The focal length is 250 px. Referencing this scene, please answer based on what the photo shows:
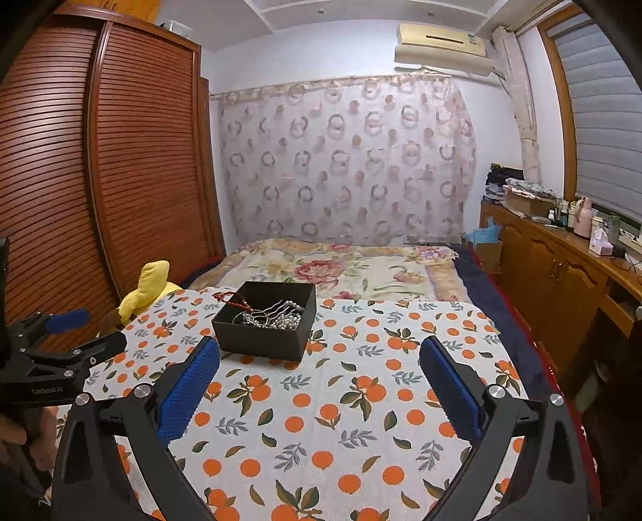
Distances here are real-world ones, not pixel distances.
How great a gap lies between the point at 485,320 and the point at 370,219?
73.12 inches

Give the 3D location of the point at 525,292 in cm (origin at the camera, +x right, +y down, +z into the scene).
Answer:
(133.8, 14.5, 119.4)

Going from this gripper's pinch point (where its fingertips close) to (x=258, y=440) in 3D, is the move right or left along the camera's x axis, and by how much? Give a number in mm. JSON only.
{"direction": "left", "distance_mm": 66}

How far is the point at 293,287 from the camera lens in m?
0.416

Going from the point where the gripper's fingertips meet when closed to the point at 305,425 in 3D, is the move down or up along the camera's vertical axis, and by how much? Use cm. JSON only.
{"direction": "down", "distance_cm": 13.1}

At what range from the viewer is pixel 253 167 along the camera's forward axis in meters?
2.095

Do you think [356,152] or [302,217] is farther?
[302,217]

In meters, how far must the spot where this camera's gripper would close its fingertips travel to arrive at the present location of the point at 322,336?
0.251

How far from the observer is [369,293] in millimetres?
1026

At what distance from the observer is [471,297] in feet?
2.940

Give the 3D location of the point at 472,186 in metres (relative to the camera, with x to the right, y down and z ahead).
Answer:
(1.349, -0.738, 1.791)

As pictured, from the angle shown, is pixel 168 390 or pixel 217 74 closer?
pixel 168 390

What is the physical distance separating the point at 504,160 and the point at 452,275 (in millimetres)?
1551

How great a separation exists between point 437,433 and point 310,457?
0.440 feet

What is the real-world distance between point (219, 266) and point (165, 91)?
100.0 cm

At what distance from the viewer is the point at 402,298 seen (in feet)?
3.127

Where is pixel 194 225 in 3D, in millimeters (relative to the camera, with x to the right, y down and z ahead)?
(-690, -248, 1232)

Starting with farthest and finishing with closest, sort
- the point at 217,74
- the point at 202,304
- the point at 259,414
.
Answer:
the point at 217,74 → the point at 202,304 → the point at 259,414

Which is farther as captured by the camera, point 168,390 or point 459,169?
point 459,169

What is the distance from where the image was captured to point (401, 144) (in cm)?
180.2

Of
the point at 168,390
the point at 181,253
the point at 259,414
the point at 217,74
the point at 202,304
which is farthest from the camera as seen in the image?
the point at 217,74

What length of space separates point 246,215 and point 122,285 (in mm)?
1675

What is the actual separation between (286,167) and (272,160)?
0.499 ft

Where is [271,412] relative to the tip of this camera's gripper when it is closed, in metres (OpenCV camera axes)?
(-0.056, 0.126, 0.116)

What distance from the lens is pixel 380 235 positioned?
2.166m

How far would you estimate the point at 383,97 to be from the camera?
166.2 centimetres

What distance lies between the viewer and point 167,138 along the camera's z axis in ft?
3.008
